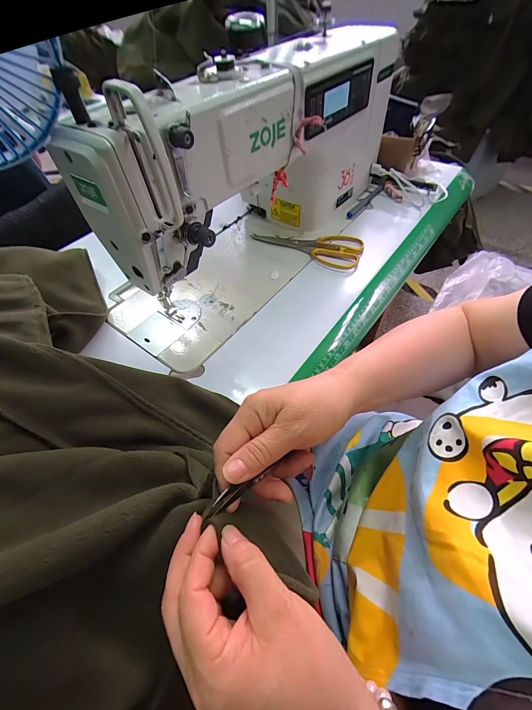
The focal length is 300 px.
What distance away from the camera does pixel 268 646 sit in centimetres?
15.1

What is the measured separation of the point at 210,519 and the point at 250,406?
0.077 meters

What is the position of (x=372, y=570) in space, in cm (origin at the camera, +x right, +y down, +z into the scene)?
(9.1, 18.4, 25.8)

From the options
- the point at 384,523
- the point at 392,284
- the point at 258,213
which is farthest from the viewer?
the point at 258,213

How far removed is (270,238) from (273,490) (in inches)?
16.63

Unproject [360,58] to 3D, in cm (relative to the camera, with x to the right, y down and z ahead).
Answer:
(12.7, -39.9, 40.7)

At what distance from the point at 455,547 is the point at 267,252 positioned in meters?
0.437

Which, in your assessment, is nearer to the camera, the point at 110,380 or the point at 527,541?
the point at 527,541

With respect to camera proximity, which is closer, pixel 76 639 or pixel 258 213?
pixel 76 639

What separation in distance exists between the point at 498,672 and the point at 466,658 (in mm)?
17

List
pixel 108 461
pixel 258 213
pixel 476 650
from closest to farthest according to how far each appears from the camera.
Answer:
pixel 476 650, pixel 108 461, pixel 258 213

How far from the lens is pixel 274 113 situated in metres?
0.329

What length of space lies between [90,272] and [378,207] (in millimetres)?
510

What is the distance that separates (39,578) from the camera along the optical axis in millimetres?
181

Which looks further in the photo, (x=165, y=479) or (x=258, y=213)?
(x=258, y=213)

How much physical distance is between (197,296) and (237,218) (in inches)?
8.57

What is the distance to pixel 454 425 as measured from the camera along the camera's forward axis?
23.4 centimetres

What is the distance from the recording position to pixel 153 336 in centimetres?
40.0

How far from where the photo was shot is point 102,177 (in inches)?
9.37

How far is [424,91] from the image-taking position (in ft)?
6.676

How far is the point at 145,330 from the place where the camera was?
16.05 inches

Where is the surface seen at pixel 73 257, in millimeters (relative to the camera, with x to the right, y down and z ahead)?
(-292, -147, 458)

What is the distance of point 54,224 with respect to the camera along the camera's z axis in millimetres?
571
